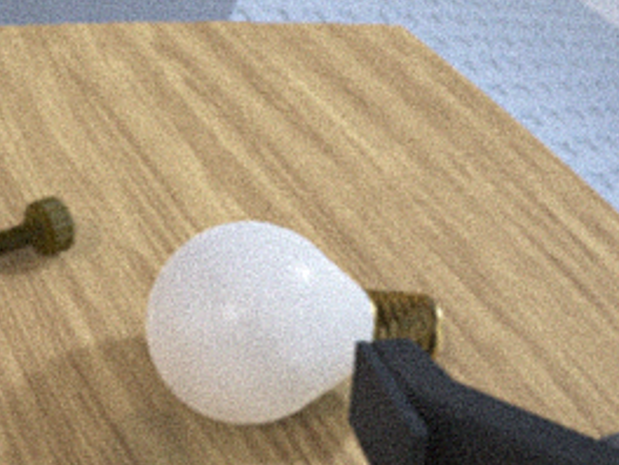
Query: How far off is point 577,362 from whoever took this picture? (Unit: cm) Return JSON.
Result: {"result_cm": 31.5}
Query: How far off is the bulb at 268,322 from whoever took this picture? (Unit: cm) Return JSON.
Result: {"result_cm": 19.2}
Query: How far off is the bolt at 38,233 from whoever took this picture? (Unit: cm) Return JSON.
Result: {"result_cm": 23.6}
